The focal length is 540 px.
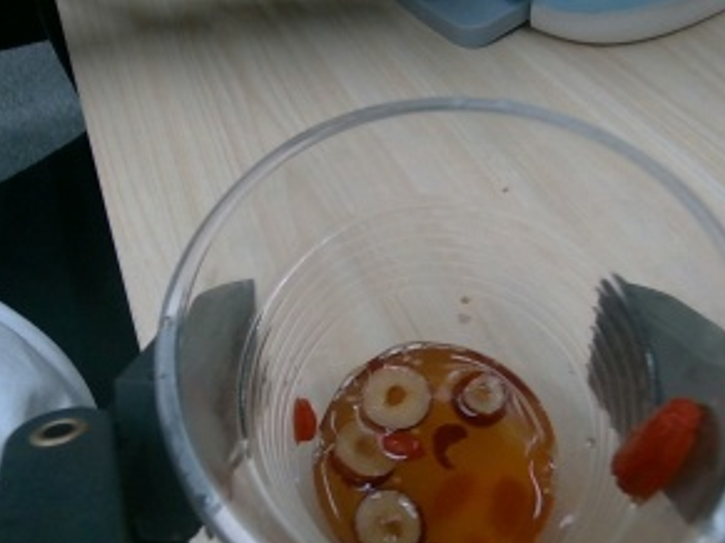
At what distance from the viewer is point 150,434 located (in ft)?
0.234

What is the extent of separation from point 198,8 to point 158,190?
0.128 m

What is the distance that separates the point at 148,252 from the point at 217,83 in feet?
0.312

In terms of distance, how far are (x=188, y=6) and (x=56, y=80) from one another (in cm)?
120.0

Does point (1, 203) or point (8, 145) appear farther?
point (8, 145)

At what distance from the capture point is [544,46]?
0.248m

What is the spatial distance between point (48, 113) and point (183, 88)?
3.837 feet

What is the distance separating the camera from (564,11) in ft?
0.767

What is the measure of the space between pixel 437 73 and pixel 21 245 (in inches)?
8.96

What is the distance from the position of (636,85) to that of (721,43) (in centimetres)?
5.5

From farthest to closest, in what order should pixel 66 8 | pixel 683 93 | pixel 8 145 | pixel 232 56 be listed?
pixel 8 145, pixel 66 8, pixel 232 56, pixel 683 93

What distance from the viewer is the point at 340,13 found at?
271mm

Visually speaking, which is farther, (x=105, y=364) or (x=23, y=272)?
(x=23, y=272)

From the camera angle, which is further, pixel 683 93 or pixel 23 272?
pixel 23 272

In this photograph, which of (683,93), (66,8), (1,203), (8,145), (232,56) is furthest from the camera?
(8,145)

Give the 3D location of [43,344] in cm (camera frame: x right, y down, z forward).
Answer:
(-12.5, 2.9, 21.4)

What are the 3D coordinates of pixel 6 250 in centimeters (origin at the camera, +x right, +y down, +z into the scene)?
(-18.4, -1.1, 28.2)

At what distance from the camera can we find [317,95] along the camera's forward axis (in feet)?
0.770

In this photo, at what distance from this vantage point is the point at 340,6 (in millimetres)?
275

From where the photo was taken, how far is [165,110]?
0.233 meters

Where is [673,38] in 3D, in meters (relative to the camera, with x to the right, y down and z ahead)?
(0.145, -0.108, 0.248)

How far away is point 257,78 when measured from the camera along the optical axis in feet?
0.799

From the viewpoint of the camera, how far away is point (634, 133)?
212 mm
